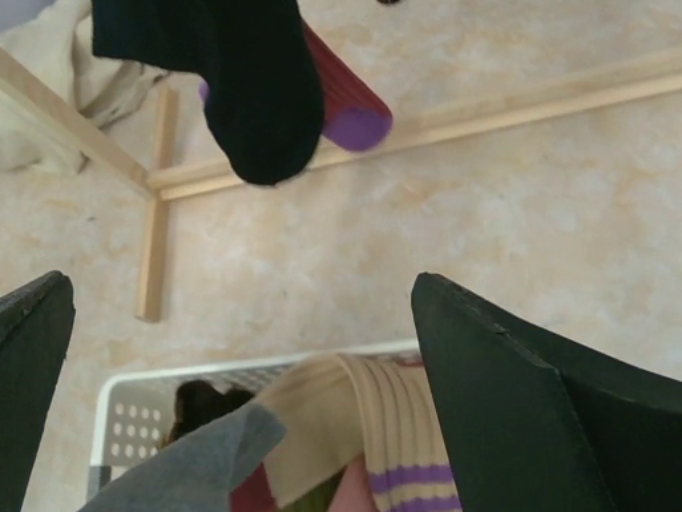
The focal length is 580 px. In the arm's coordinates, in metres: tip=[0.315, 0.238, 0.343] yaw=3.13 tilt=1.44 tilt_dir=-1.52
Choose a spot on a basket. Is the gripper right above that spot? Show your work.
Basket: at (137, 392)
Going straight down, the gripper lands at: (448, 454)
Offset right in the picture: about -0.219 m
Offset up in the picture: about 0.050 m
Picture right, in the arm's axes = (cos(yaw), sin(yaw)) = (cos(3.13), sin(3.13)) = (-1.000, 0.012)
Picture up, in the arm's axes = (-sin(yaw), cos(yaw)) = (-0.012, -1.000)
Move = offset right * picture right + offset up * picture up = -0.219 * (-1.000, 0.012) + 0.050 * (-0.012, -1.000) = (0.218, -0.053) m
New position = tip + move = (0.315, 0.238) + (0.218, -0.053) = (0.533, 0.185) m
Length of the move = sqrt(0.218^2 + (-0.053)^2) = 0.224 m
Lined up (within 0.02 m)? 0.224 >= 0.02, so no
